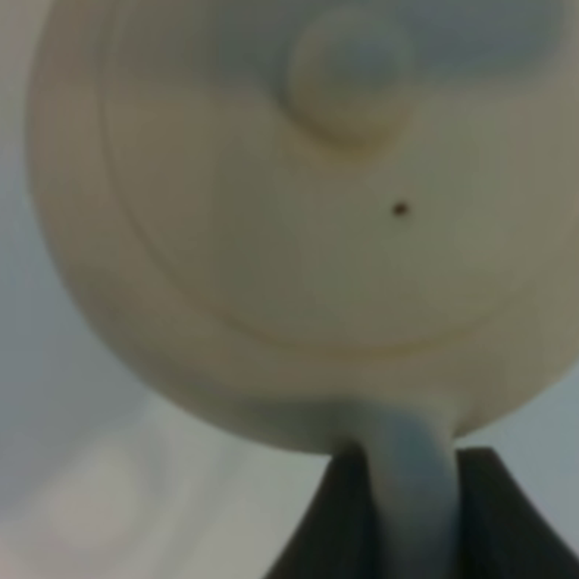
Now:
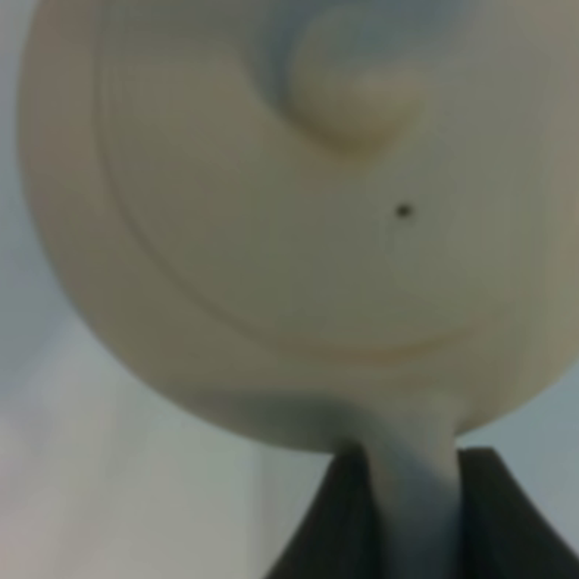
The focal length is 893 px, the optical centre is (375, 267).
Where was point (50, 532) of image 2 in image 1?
[150, 574]
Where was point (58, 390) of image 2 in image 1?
[171, 421]
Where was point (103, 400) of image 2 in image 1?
[214, 436]
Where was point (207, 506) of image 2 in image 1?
hidden
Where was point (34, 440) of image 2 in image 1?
[143, 473]
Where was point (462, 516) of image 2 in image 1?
on the gripper
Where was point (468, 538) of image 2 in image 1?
on the gripper
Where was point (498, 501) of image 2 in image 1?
on the gripper
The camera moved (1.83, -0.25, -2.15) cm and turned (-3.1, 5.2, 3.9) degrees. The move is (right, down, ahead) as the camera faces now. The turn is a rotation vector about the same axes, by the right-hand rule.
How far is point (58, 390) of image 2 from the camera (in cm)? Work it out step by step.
In image 1: (171, 421)
Lens distortion: small
With the camera's turn undone = (171, 421) rotated by (3.1, -5.2, -3.9) degrees = (95, 391)
Parallax in x = 95 - 58 = 37 px
Pixels from centre = 95 - 375 = -280 px
Depth = (focal length * move right - pixels from centre * move ahead) / parallax = (893 * 1.83 - (-280) * (-2.15)) / 37 = (1634.19 - 602) / 37 = 1032.19 / 37 = 27.9 cm
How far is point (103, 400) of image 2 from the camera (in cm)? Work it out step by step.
In image 1: (214, 436)
Lens distortion: small
With the camera's turn undone = (214, 436) rotated by (3.1, -5.2, -3.9) degrees = (141, 403)
Parallax in x = 141 - 103 = 38 px
Pixels from centre = 141 - 375 = -234 px
Depth = (focal length * move right - pixels from centre * move ahead) / parallax = (893 * 1.83 - (-234) * (-2.15)) / 38 = (1634.19 - 503.1) / 38 = 1131.09 / 38 = 29.8 cm
